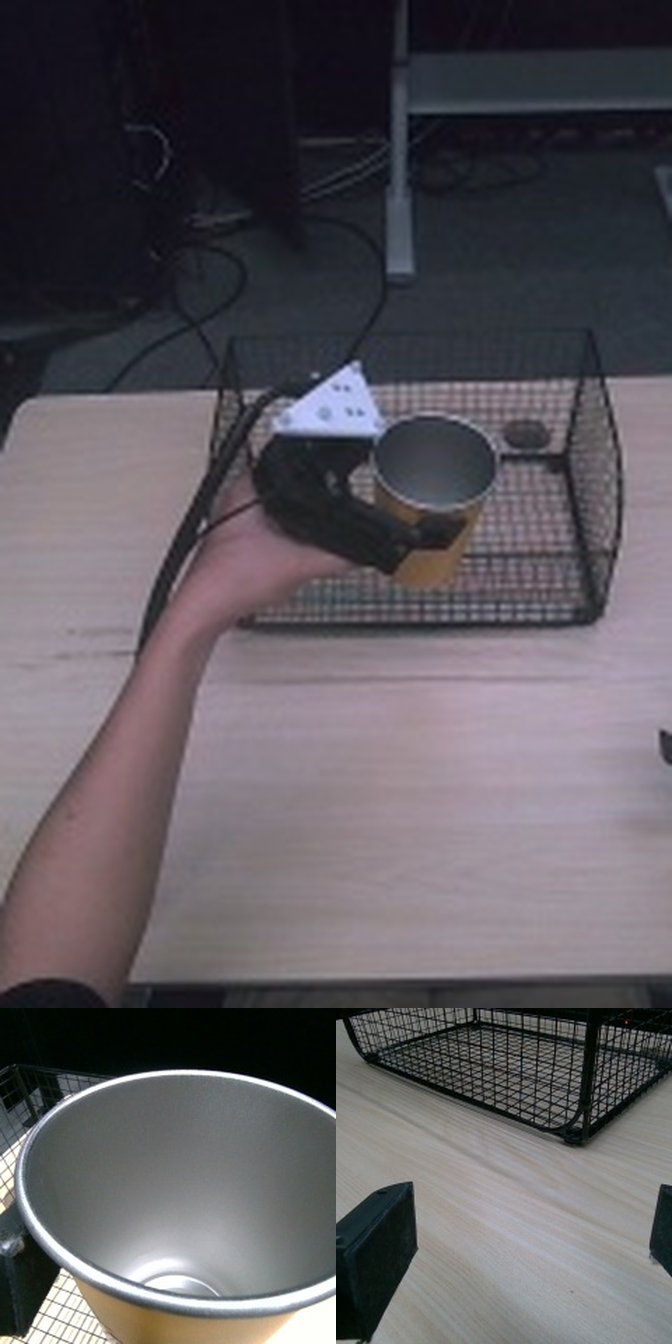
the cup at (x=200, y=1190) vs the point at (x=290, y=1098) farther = The cup at (x=200, y=1190).
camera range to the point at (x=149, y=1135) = 4.7 in.
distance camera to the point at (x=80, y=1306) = 11.2 in.
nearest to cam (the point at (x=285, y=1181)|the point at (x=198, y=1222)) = The point at (x=285, y=1181).
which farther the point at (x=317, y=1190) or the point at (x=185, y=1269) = The point at (x=185, y=1269).
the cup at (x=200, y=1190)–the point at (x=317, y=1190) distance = 2.2 in.
